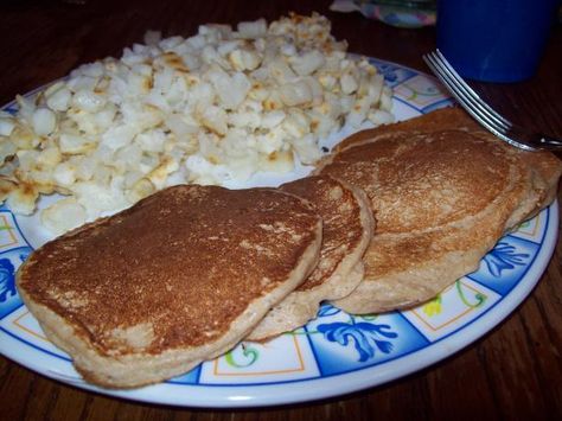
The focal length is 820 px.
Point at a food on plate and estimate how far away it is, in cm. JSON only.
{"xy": [168, 280], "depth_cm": 33.4}
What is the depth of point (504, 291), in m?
0.35
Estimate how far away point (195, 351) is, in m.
0.32
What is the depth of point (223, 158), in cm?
45.3
